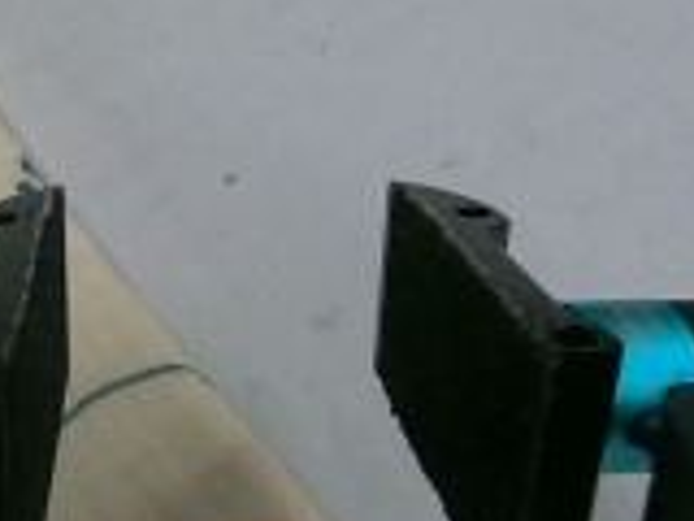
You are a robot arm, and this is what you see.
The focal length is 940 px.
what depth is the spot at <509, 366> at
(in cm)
Roughly 7.9cm from the viewpoint.

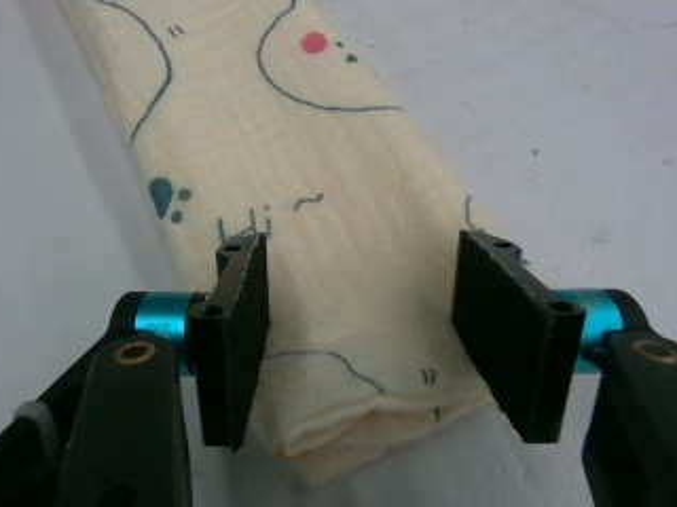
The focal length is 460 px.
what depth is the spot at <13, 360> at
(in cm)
Roughly 10.4cm from the viewpoint.

